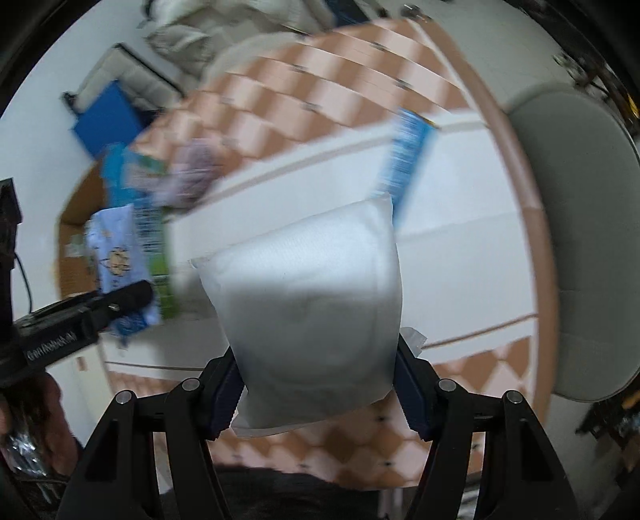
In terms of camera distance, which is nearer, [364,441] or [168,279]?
[364,441]

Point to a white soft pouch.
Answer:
[308,303]

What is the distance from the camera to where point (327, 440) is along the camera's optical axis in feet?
0.885

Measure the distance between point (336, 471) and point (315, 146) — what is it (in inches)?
17.10

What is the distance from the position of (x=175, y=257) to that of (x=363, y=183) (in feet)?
0.939

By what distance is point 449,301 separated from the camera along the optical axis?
22.7 cm

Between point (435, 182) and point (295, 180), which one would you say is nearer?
point (435, 182)

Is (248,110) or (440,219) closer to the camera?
(440,219)

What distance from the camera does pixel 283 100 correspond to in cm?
27.3

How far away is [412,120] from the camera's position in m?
0.229

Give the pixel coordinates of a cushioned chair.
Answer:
(579,239)

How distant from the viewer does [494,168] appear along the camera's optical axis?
0.204 metres

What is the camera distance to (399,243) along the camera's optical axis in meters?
0.241

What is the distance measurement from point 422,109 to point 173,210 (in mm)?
375

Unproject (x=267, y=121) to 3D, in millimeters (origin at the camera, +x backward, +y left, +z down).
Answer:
(-281, 67, -200)

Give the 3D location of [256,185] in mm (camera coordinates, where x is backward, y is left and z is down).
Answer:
(-286, 75, -106)

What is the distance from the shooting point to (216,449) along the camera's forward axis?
32.8 cm

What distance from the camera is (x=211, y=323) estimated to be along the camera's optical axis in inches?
12.29

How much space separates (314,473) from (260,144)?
1.546 feet
